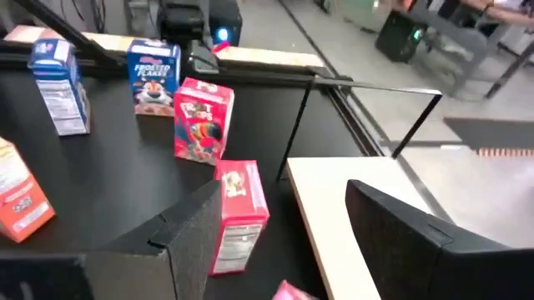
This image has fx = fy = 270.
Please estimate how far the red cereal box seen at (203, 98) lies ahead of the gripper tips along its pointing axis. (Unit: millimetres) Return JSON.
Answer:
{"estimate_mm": 263}
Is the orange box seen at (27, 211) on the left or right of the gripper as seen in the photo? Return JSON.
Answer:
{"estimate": "left"}
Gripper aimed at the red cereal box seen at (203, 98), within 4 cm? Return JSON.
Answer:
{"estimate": false}
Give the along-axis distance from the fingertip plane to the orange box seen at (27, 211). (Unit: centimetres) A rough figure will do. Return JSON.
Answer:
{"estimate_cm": 15}
